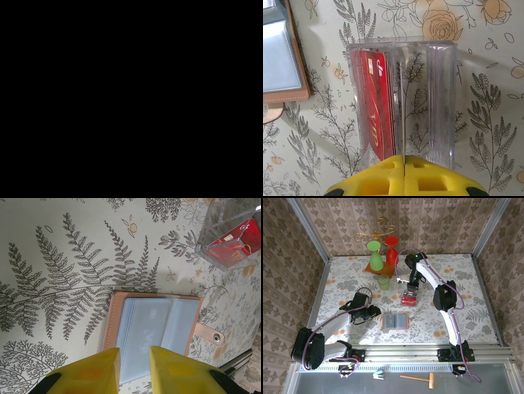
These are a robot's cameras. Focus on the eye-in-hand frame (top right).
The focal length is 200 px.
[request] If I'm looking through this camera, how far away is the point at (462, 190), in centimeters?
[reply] 6.1 centimeters
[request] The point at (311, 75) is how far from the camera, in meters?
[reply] 0.193 meters
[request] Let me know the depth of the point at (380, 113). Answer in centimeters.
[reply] 14.6 centimeters
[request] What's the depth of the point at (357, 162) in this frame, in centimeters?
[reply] 21.0 centimeters
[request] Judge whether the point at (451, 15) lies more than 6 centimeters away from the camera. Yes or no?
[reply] yes
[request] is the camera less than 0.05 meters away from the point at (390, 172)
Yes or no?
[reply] no
